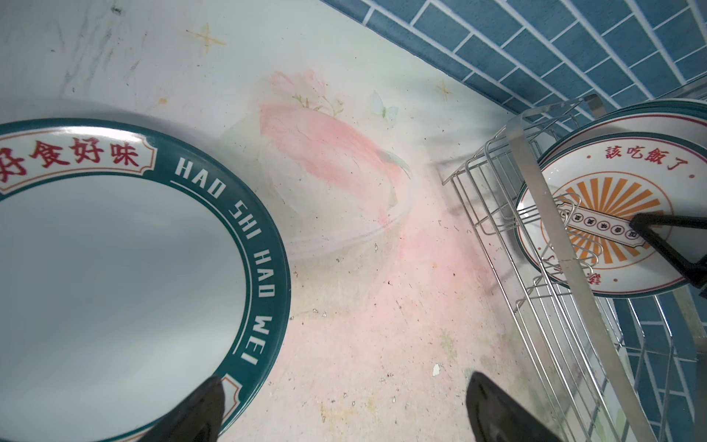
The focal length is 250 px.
My fingers vs the plate seen at (146, 272): how far apart, left to right, in centimetres? -> left 12.4 centimeters
Determine the axial distance between the fingertips and the plate seen at (146, 272). [centimetres] -> approximately 7.3 centimeters
The plate seen at (146, 272) relative to the end effector axis, up/down, as seen from the wrist camera, in centimetres? -> up 0.1 centimeters
